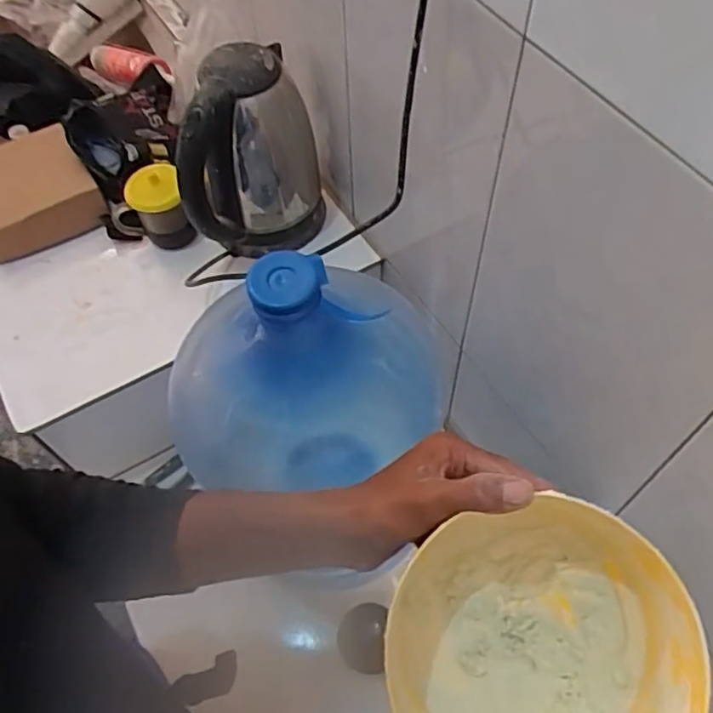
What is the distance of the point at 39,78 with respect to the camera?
1.013 m

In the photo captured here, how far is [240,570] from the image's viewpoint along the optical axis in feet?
1.466

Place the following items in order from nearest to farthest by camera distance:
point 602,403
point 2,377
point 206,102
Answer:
point 602,403
point 206,102
point 2,377

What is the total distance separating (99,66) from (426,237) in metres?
0.749

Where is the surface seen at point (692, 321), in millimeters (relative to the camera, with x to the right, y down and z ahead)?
(245, -26, 482)

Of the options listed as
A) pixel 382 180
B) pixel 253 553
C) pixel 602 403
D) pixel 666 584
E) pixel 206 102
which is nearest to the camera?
pixel 666 584

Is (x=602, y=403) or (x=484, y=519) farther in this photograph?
(x=602, y=403)

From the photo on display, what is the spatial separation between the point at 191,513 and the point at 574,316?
1.181 ft

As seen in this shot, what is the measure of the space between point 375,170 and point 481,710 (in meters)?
0.710

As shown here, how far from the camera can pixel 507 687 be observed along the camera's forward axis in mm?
430

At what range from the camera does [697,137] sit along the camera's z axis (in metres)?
0.416

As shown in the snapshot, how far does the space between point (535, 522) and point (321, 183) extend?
0.652m

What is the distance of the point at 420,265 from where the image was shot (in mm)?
911

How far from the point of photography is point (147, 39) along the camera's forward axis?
49.45 inches

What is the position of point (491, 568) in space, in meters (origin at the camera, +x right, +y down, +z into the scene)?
(0.092, 0.145, 0.451)

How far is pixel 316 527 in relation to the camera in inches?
16.13

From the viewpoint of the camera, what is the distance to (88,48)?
121.2 cm

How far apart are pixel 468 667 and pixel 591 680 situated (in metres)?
0.079

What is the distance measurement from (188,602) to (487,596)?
0.508 meters

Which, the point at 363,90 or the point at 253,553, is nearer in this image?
the point at 253,553

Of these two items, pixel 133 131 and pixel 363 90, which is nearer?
pixel 363 90

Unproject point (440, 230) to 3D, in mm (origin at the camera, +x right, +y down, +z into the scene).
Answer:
(114, -172, 898)

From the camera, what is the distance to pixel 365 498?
1.328ft
